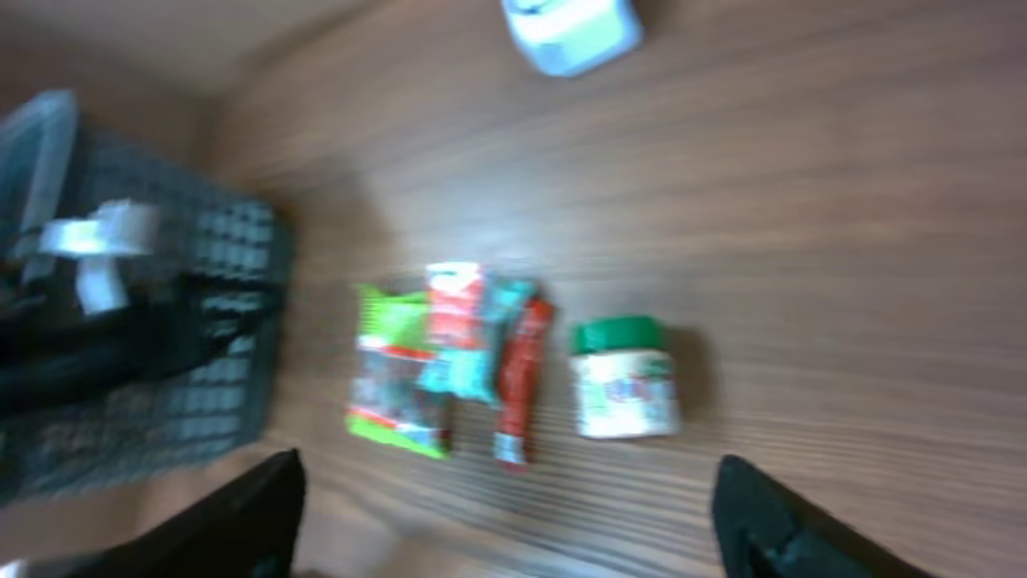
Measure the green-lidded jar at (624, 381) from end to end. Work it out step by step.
Actual size ≈ 8.1 cm
Edge pixels: (617, 316), (630, 436)
Size in pixels = sqrt((630 - 617)^2 + (436 - 316)^2) = 121 px
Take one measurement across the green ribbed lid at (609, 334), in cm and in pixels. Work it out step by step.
Actual size ≈ 6.2 cm
Edge pixels: (571, 337), (659, 331)
Size in pixels = sqrt((659 - 571)^2 + (337 - 331)^2) = 88 px
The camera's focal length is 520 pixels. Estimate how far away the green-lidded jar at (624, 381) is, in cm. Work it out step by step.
Depth = focal length * actual size / size in pixels = 520 * 8.1 / 121 = 34.8 cm
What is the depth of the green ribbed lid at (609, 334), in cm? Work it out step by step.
Depth = focal length * actual size / size in pixels = 520 * 6.2 / 88 = 36.6 cm
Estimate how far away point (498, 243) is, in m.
0.52
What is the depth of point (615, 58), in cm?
47.6
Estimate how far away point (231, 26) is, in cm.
77.4
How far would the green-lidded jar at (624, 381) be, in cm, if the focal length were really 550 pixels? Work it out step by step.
Depth = focal length * actual size / size in pixels = 550 * 8.1 / 121 = 36.8 cm
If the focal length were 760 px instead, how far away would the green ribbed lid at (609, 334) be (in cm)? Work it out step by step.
Depth = focal length * actual size / size in pixels = 760 * 6.2 / 88 = 53.5 cm
